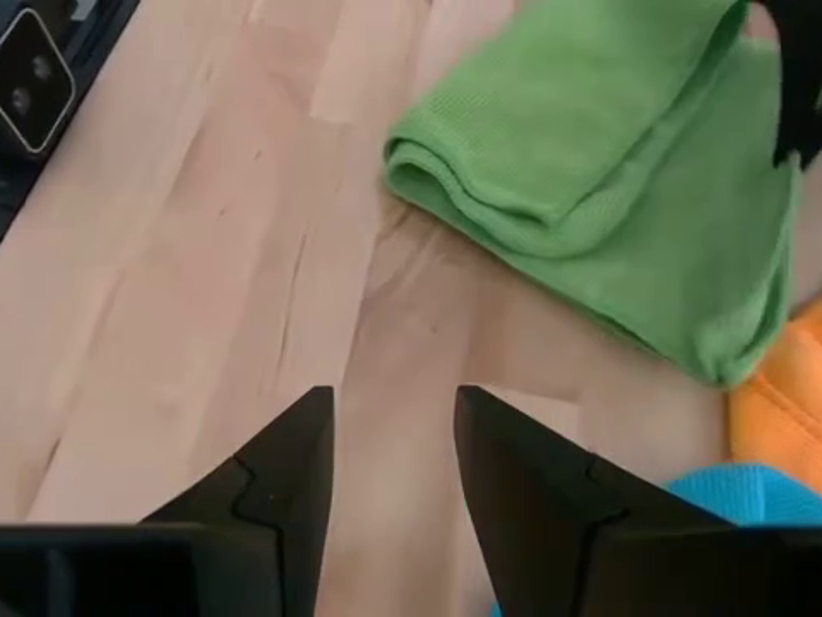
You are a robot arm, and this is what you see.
**Where should a text box go to avoid covering the cloth near (817,408), left or right?**
Left.

**If the camera swivels sideways, in which direction, right or left, does the bright green microfiber towel near (584,146) get centred before it is lost?**
Right.

